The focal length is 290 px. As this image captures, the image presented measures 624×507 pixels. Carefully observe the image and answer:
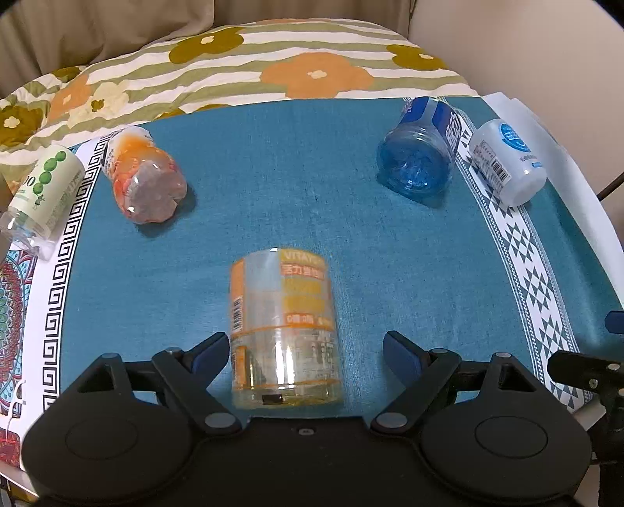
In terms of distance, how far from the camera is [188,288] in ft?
0.661

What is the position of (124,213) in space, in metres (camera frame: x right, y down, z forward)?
(-0.142, -0.044, 0.192)

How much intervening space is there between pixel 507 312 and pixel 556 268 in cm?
9.9

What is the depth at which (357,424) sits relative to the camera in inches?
2.38

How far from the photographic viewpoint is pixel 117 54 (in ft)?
2.803

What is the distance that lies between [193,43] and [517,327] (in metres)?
1.138

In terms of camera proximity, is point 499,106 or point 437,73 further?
point 437,73

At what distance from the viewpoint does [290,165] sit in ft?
0.831

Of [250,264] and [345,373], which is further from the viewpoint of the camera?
[345,373]

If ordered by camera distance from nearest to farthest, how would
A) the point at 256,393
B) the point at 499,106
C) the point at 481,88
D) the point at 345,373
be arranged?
the point at 256,393 → the point at 345,373 → the point at 499,106 → the point at 481,88

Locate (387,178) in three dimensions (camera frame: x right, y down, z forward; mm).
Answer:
(69, -79, 234)

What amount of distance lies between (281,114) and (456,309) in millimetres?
261

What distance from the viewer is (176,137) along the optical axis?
0.894 ft

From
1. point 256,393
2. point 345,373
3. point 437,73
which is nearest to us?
point 256,393

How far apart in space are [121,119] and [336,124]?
0.665 metres

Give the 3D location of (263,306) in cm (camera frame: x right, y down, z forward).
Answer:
(-2.1, 1.7, 13.3)

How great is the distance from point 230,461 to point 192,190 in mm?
237

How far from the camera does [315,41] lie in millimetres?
731

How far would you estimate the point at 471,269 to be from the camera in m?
0.214

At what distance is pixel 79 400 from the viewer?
5.4 centimetres

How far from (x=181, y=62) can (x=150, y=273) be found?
866 mm

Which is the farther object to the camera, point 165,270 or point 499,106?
point 499,106

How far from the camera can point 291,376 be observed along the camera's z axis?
12.0 centimetres
